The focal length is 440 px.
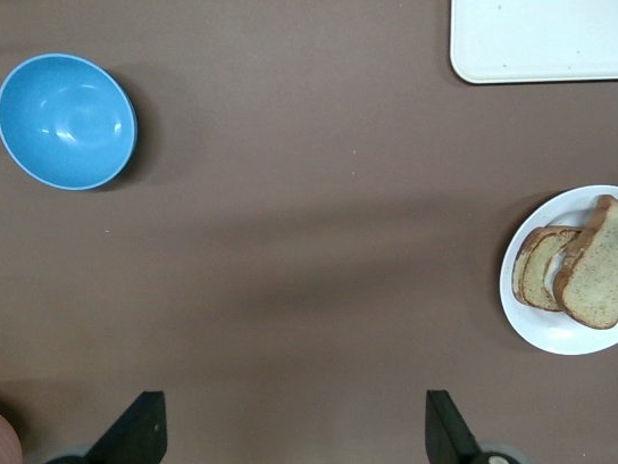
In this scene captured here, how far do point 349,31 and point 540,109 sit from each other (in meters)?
0.24

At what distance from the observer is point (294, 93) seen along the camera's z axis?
19.77 inches

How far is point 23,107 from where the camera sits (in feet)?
1.53

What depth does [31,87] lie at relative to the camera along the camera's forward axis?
1.510 feet

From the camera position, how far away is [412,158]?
523 mm

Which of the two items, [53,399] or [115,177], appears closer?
[115,177]

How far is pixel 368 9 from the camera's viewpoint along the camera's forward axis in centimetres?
48.3

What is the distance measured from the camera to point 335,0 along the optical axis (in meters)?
0.48

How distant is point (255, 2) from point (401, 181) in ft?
0.85

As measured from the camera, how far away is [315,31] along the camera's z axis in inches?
19.17

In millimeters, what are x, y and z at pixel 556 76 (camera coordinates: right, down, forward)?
(290, -182, 501)

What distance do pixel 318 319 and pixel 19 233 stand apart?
1.232 ft

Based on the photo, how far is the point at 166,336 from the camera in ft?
1.86

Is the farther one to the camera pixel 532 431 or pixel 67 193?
pixel 532 431

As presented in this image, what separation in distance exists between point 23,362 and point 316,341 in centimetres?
37.7

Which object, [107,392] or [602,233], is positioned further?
[107,392]

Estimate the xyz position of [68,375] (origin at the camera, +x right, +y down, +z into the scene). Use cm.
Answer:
(-31.2, 18.7, 57.9)

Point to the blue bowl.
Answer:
(66, 119)
